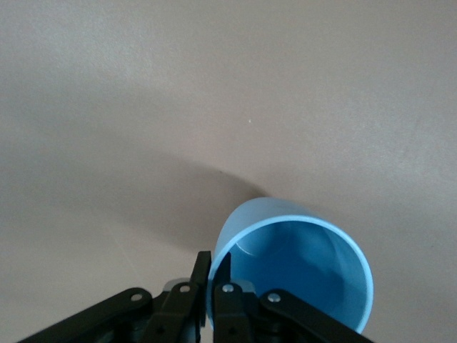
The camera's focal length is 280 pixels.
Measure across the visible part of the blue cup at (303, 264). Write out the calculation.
True size: about 7.4 cm
Opposite edges: (213, 261), (369, 267)
Apparent size = sqrt((369 - 213)^2 + (267 - 261)^2) = 156 px
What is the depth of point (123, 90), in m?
0.216
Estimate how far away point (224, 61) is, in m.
0.209
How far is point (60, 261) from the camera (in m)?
0.247
